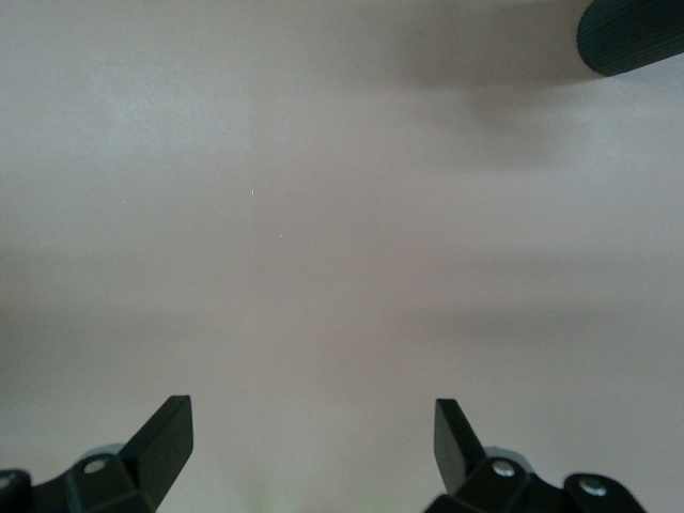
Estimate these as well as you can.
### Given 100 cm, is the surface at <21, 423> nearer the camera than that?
yes

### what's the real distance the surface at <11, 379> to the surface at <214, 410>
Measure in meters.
0.305 m

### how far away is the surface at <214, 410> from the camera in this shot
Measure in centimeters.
62.0 cm

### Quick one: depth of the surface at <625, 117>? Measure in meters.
0.521 m

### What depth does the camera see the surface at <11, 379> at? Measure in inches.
24.1 in

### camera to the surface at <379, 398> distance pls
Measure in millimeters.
612 mm

